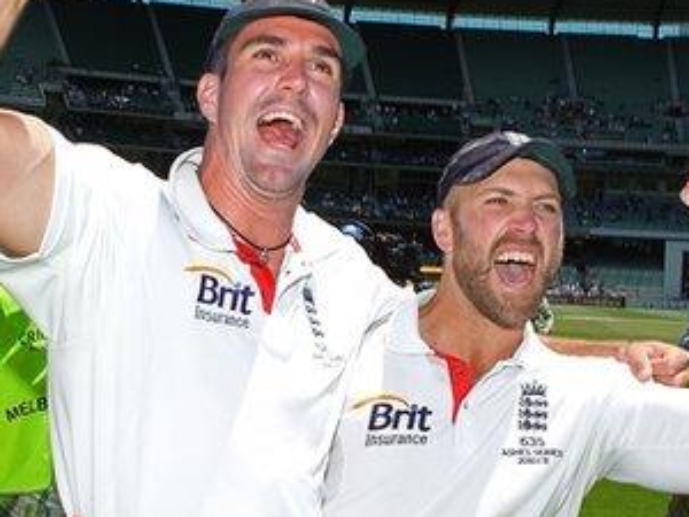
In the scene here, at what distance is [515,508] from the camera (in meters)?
3.25

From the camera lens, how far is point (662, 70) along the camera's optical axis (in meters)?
73.5

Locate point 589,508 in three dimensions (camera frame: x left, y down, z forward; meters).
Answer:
(-2.49, 2.54, 13.21)

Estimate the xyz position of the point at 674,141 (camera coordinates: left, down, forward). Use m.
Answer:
(-18.24, -6.50, 71.12)

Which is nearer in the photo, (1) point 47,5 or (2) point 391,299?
(2) point 391,299

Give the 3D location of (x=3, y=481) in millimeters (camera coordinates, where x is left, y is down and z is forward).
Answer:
(1301, 848, 4881)

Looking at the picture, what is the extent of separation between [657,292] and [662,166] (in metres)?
9.33

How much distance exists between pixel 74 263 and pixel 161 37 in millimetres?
70640

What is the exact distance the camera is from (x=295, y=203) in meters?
2.92

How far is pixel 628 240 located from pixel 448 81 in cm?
1346

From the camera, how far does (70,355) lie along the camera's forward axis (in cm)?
254

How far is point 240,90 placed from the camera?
2897 mm

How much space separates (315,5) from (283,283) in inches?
26.0

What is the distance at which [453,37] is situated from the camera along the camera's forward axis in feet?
246

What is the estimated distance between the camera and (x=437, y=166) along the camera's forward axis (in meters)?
72.2

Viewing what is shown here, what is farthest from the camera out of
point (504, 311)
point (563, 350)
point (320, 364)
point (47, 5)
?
point (47, 5)

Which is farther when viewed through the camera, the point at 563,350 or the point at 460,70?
the point at 460,70

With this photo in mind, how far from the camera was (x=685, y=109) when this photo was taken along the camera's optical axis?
72.4 m

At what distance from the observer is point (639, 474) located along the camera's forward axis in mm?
3457

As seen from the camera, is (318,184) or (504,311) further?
(318,184)

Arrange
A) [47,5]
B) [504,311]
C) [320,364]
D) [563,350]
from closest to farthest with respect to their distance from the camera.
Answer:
[320,364], [504,311], [563,350], [47,5]

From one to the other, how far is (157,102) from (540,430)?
220 feet

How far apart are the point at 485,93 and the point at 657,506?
201ft
